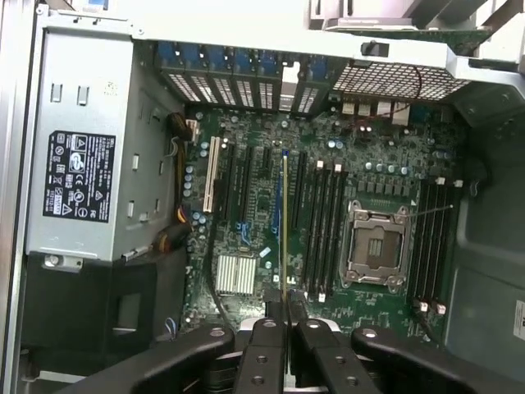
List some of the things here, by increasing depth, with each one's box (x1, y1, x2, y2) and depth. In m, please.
metal CPU socket: [340, 200, 410, 293]; 0.374 m
silver heatsink: [216, 255, 258, 295]; 0.375 m
green motherboard: [181, 103, 466, 337]; 0.378 m

